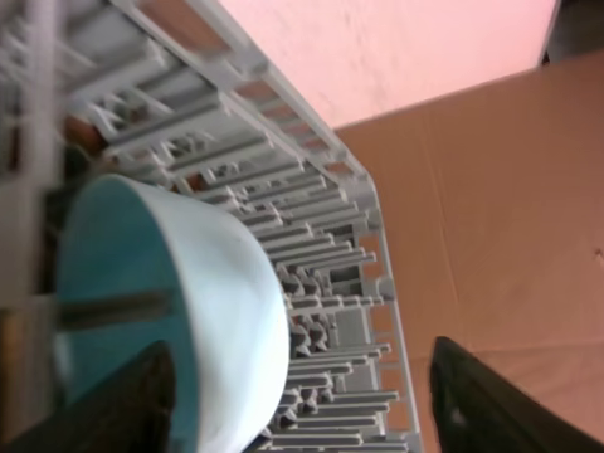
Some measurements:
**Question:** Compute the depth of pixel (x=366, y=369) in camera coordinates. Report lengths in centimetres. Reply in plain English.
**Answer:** Pixel (x=366, y=369) sits 52.4 centimetres from the camera.

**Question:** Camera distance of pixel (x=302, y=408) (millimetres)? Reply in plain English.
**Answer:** Pixel (x=302, y=408) sits 419 millimetres from the camera.

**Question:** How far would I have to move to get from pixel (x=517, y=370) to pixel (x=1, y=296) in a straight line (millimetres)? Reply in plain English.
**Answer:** Straight-line distance, pixel (x=517, y=370) to pixel (x=1, y=296): 648 millimetres.

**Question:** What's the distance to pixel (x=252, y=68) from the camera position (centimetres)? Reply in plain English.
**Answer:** The distance between the lens and pixel (x=252, y=68) is 26.4 centimetres.

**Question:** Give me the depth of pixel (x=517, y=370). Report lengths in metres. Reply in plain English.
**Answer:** Pixel (x=517, y=370) sits 0.589 metres from the camera.

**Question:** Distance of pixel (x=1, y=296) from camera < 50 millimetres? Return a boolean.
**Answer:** False

